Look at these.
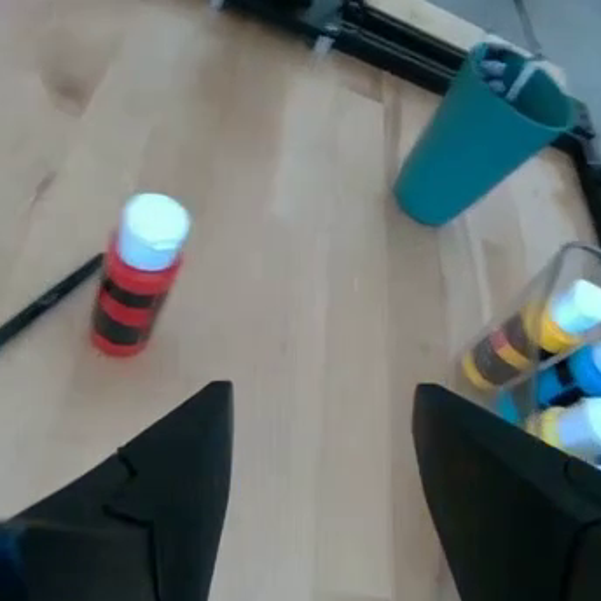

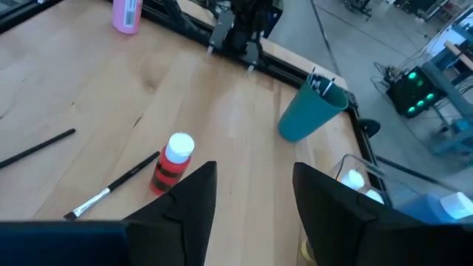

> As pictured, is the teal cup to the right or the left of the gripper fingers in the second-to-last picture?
right
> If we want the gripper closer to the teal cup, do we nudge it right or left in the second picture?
right
